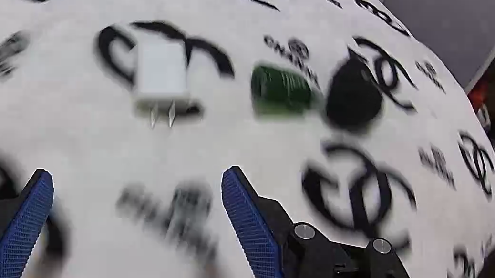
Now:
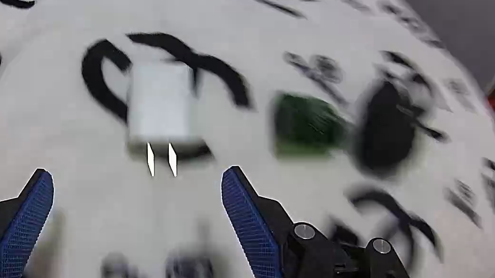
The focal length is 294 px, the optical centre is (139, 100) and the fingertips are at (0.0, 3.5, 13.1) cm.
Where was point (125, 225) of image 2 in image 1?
[136, 165]
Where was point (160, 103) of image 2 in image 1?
[161, 73]
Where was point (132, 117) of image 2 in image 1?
[138, 84]
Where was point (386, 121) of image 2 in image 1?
[354, 91]
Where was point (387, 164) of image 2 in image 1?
[357, 123]
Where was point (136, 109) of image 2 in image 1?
[141, 78]
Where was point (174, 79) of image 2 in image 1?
[171, 54]
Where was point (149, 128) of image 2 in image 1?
[152, 91]
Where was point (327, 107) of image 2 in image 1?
[299, 78]
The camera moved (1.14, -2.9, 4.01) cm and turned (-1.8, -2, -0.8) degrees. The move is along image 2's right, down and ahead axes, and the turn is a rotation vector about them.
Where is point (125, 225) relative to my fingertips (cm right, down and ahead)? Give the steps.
Same point in image 1: (136, 165)
Lens distortion: too large to triangulate
Depth by eye ~ 13.7 cm
Right of the camera ~ -0.7 cm
Down from the camera ~ 6.3 cm
From the fingertips = (right, down, depth) - fingertips = (-0.7, 6.3, 13.7) - (0.0, 3.5, 13.1) = (-0.7, 2.8, 0.6) cm
Between the fingers? no
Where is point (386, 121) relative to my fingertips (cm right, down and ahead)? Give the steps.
Same point in image 1: (354, 91)
Lens distortion: too large to triangulate
Depth by eye ~ 14.0 cm
Right of the camera ~ 16.0 cm
Down from the camera ~ 1.4 cm
From the fingertips = (right, down, depth) - fingertips = (16.0, 1.4, 14.0) - (0.0, 3.5, 13.1) = (16.0, -2.1, 0.9) cm
Between the fingers? no
